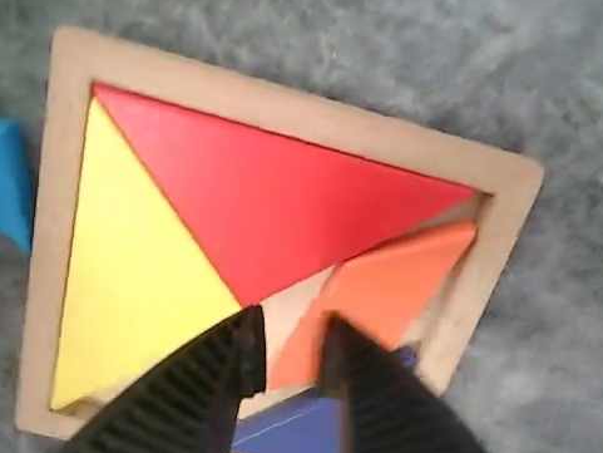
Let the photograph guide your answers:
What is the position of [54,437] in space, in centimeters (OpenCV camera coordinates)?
(-8.4, 7.1, 19.2)

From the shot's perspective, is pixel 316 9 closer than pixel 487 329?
Yes

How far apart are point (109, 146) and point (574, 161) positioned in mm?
121

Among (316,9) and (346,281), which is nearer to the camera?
(316,9)

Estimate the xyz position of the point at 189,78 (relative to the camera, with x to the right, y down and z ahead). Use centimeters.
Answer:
(-2.7, -3.6, 13.8)

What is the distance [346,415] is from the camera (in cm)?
9.7

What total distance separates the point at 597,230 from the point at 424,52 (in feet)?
0.230

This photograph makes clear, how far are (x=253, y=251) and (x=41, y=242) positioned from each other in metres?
0.059

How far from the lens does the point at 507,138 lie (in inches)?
5.91

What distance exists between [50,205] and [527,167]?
0.124m

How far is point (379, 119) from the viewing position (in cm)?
14.0

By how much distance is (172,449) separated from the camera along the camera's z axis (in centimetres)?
8.6

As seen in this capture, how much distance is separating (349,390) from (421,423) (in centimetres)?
1.5

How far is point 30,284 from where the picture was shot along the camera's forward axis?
16.1 cm

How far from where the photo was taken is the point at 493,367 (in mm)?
177

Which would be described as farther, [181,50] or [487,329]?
[487,329]

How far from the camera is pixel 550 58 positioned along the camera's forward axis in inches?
5.61

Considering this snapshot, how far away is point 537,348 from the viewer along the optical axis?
0.571ft

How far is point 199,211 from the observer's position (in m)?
0.150

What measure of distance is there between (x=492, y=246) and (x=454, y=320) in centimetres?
2.5

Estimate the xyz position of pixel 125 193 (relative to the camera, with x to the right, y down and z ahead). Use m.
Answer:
(-0.046, -0.009, 0.150)
